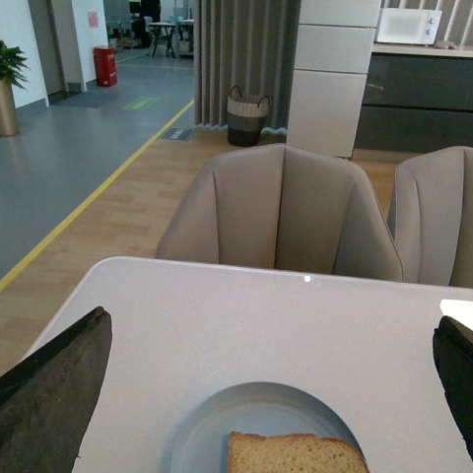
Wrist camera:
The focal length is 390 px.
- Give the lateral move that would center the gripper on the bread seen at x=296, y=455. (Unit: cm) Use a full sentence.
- The left/right gap between the gripper fingers and the bread seen at x=296, y=455 measures 5.3 centimeters right.
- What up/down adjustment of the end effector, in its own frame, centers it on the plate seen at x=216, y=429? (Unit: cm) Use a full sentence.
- The up/down offset of the plate seen at x=216, y=429 from the tool axis, in the gripper's own frame, is 34.1 centimeters down.
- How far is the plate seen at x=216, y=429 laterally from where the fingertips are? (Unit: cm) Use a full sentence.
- The arm's lateral step to align the jaws with the plate seen at x=216, y=429 is 3.0 centimeters left.
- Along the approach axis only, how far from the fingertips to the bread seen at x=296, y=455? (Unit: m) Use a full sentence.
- Counting only the direction the gripper points, the bread seen at x=296, y=455 is ahead of the jaw tips by 0.157 meters.
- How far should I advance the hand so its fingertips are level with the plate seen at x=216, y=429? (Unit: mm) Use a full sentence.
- The remaining forward travel before the fingers are even with the plate seen at x=216, y=429 is 204 millimeters.
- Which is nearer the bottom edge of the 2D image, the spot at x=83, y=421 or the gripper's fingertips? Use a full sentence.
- The spot at x=83, y=421 is nearer the bottom of the 2D image than the gripper's fingertips.
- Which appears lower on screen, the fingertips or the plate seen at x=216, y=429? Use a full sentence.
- In the photo, the plate seen at x=216, y=429 appears lower than the fingertips.
